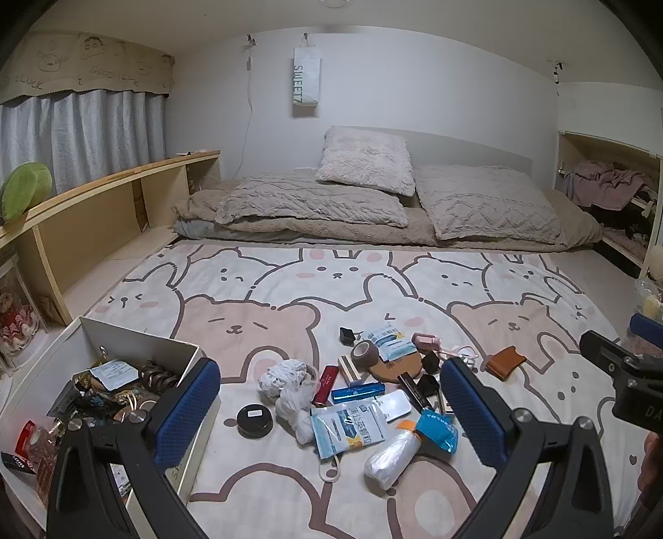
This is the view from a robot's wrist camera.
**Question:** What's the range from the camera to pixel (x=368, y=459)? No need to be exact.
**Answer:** It's 24 centimeters away.

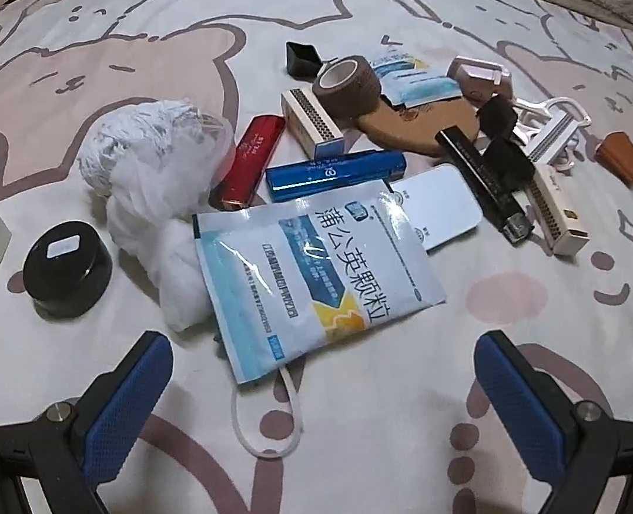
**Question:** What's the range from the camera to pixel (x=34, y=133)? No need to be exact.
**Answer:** It's 22 centimeters away.

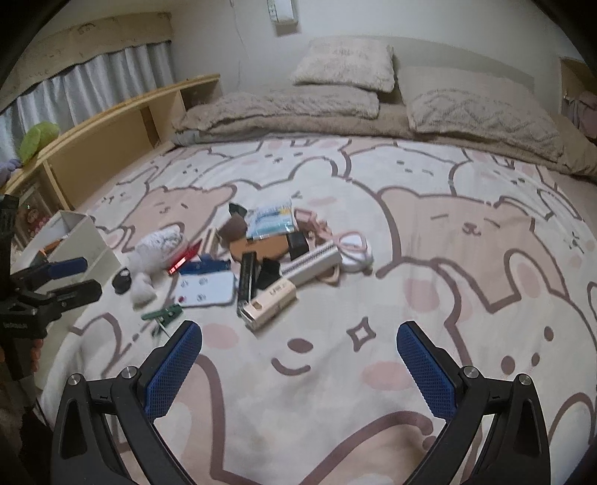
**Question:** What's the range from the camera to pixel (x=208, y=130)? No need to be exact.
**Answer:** It's 75 centimeters away.

